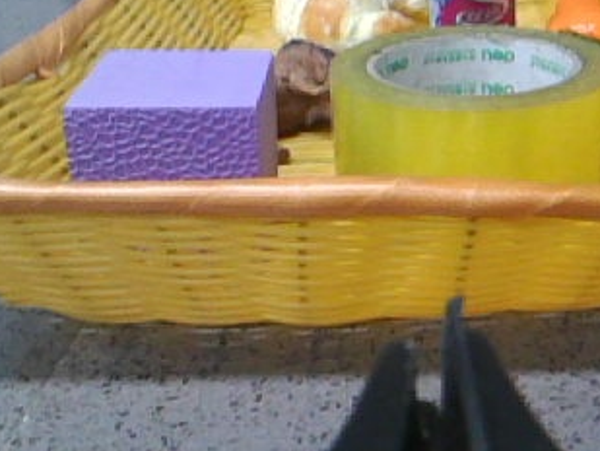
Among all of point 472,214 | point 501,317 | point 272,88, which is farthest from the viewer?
point 272,88

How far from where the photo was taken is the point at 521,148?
0.312 metres

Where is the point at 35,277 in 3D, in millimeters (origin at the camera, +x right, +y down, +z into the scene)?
(-78, 15, 300)

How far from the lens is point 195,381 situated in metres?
0.293

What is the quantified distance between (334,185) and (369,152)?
88 mm

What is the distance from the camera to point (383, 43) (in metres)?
0.388

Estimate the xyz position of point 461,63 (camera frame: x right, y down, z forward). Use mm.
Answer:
(68, -68, 396)

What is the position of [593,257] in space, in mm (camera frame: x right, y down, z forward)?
(82, 9, 263)

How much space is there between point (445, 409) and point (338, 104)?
25.5 centimetres

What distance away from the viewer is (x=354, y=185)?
0.811 ft

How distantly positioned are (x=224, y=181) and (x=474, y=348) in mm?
152

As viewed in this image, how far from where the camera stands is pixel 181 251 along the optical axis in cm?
27.8

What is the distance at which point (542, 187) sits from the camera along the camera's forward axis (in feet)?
0.784

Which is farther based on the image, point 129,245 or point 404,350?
point 129,245

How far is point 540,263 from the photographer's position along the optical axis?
0.266 m

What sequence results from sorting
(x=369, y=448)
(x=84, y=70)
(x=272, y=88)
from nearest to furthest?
(x=369, y=448)
(x=272, y=88)
(x=84, y=70)

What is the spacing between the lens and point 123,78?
12.91 inches

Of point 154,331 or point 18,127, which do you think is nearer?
point 154,331

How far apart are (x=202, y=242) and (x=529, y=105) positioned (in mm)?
117

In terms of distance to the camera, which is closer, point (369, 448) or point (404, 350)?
point (369, 448)

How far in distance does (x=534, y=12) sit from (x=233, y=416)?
372 mm

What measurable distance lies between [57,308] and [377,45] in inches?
6.30

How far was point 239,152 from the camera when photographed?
1.019 feet
